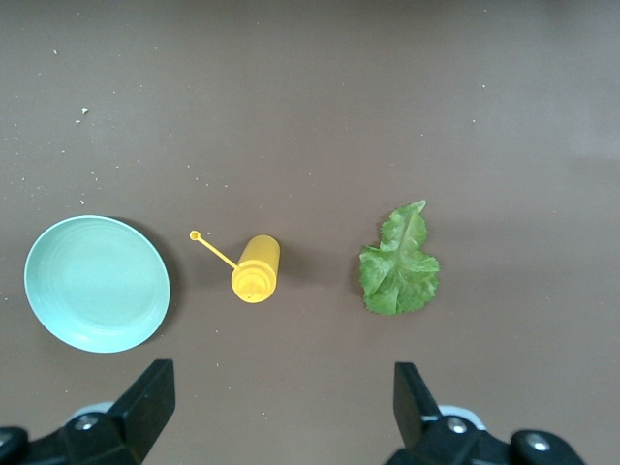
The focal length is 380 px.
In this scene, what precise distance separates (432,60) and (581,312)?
1.411ft

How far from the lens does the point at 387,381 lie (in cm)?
57.3

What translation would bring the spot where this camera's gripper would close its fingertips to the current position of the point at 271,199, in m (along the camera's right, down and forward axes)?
(-0.045, -0.108, 0.355)

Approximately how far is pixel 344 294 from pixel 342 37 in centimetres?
34.7

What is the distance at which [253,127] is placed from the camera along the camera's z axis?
19.71 inches

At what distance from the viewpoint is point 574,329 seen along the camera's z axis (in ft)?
1.845

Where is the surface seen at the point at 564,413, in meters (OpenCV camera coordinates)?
(0.399, 0.284, 0.589)

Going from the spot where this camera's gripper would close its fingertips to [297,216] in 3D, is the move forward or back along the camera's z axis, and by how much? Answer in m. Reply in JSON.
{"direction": "forward", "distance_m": 0.359}

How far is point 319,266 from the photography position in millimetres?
537

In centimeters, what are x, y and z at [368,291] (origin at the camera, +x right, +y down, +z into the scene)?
(7.8, 8.0, 52.4)

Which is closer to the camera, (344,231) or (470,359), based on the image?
(344,231)

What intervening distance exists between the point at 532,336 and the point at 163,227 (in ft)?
1.864

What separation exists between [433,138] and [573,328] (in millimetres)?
362

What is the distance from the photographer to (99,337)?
0.541 metres

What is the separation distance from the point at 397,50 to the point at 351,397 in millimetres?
503

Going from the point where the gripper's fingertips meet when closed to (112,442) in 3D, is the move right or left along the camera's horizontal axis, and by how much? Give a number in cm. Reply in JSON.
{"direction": "left", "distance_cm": 4.3}

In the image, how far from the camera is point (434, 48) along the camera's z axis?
0.485 m

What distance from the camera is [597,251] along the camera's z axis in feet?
1.772

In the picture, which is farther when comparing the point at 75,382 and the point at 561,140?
the point at 75,382

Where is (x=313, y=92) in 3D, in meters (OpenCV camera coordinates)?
(0.001, -0.186, 0.493)

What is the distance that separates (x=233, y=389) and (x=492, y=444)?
53.1 cm

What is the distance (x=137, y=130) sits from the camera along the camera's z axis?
19.67 inches

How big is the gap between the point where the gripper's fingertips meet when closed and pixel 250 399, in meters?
0.464

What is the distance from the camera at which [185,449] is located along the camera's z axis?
1.942ft

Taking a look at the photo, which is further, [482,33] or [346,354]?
[346,354]
